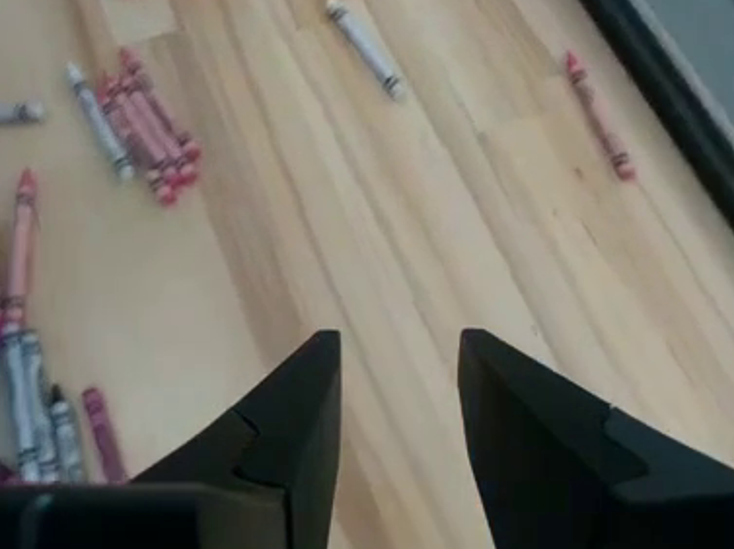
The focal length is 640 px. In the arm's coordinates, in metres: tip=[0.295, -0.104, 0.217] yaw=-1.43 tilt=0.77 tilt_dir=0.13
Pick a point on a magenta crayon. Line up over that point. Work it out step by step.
Magenta crayon: at (92, 398)
Going straight down, the gripper lands at: (363, 461)
Gap right in the image ≈ -0.136 m
Gap up in the image ≈ 0.029 m
Image right, in the arm's axes = (cos(yaw), sin(yaw)) = (cos(-1.43), sin(-1.43)) = (0.140, -0.990)
Image up, in the arm's axes = (-sin(yaw), cos(yaw)) = (0.990, 0.140)
Move = gap right × image right + gap up × image up = -0.136 × (0.140, -0.990) + 0.029 × (0.990, 0.140) = (0.010, 0.139) m
New position = tip + move = (0.295, -0.104) + (0.010, 0.139) = (0.305, 0.035) m
Length of the move = √(0.010² + 0.139²) = 0.139 m
Lined up to begin with (within 0.02 m)? 0.139 ≥ 0.02, so no
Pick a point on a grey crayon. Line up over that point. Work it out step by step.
Grey crayon: at (343, 18)
Going straight down, the gripper lands at: (363, 461)
Gap right in the image ≈ -0.009 m
Gap up in the image ≈ 0.270 m
Image right, in the arm's axes = (cos(yaw), sin(yaw)) = (cos(-1.43), sin(-1.43)) = (0.140, -0.990)
Image up, in the arm's axes = (-sin(yaw), cos(yaw)) = (0.990, 0.140)
Move = gap right × image right + gap up × image up = -0.009 × (0.140, -0.990) + 0.270 × (0.990, 0.140) = (0.266, 0.047) m
New position = tip + move = (0.295, -0.104) + (0.266, 0.047) = (0.561, -0.057) m
Length of the move = √(0.266² + 0.047²) = 0.270 m
Lined up to begin with (within 0.02 m)? 0.270 ≥ 0.02, so no
